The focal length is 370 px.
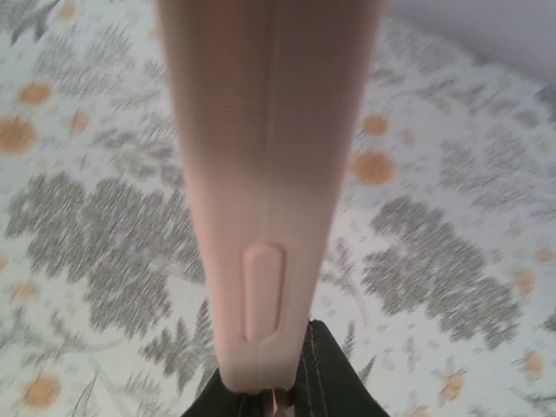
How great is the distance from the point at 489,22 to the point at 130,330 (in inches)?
14.64

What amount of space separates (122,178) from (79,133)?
0.05m

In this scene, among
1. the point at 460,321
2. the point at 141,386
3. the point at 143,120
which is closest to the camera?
the point at 141,386

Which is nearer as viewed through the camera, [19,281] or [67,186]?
[19,281]

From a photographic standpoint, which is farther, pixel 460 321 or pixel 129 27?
pixel 129 27

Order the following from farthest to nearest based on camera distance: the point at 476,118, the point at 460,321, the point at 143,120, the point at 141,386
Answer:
the point at 476,118
the point at 143,120
the point at 460,321
the point at 141,386

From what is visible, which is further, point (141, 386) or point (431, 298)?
point (431, 298)

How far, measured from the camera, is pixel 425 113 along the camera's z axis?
0.32m

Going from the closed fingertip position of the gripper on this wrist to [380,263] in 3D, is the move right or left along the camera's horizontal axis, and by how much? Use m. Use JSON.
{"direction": "right", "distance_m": 0.075}

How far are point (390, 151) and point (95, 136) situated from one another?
0.23 m

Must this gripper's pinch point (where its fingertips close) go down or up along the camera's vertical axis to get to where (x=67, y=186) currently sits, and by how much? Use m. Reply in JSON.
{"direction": "up", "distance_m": 0.051}

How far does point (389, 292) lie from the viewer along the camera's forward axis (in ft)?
0.89

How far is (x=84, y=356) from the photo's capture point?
24.3cm

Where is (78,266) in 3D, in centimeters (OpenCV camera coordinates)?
(-14.0, 4.1, 25.9)

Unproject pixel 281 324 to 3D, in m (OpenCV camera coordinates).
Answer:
(0.001, 0.020, 0.064)

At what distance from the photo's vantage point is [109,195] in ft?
0.90

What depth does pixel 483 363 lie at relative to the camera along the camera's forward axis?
0.26m

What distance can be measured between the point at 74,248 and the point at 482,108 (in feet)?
1.13

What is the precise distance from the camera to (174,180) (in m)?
0.28

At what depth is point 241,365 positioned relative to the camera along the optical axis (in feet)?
0.22

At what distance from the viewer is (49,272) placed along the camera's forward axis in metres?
0.26

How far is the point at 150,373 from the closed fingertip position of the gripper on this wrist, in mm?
187

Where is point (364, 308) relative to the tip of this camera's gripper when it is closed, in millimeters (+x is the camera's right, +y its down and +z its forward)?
(60, 37, 171)

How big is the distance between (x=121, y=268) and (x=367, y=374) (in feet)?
0.61

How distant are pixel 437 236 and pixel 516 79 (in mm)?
170

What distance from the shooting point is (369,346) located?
0.848ft

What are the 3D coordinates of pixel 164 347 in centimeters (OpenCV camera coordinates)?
(-7.6, 9.4, 24.9)
